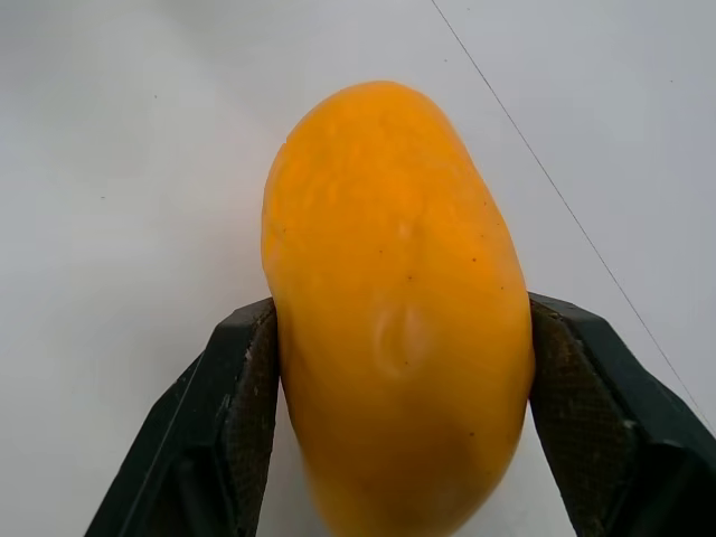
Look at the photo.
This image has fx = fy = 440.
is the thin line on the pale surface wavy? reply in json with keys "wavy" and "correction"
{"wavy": false, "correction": "the thin line is straight, not wavy"}
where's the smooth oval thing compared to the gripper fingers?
it's between the two gripper fingers.
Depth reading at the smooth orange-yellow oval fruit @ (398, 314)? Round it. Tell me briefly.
7 centimetres or so.
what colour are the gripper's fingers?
they're black or very dark.
